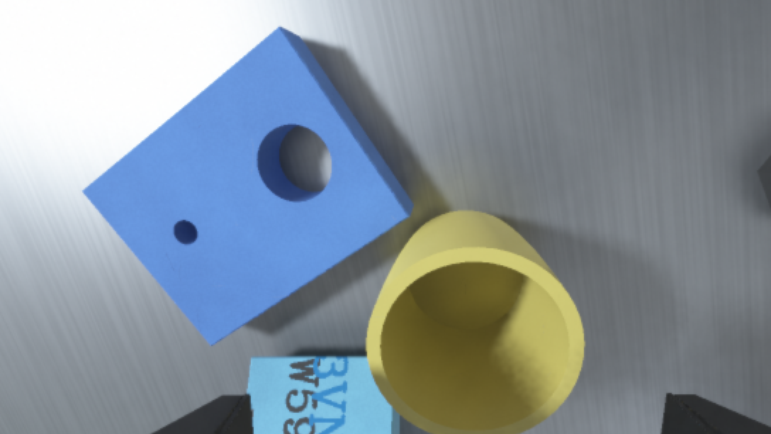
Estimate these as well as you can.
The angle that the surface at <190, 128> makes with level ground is 0 deg.
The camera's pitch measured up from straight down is 14 deg.
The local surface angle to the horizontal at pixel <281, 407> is 37 deg.
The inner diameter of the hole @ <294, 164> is 2.4 cm.
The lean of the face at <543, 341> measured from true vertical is 2 deg.
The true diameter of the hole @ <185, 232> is 0.8 cm.
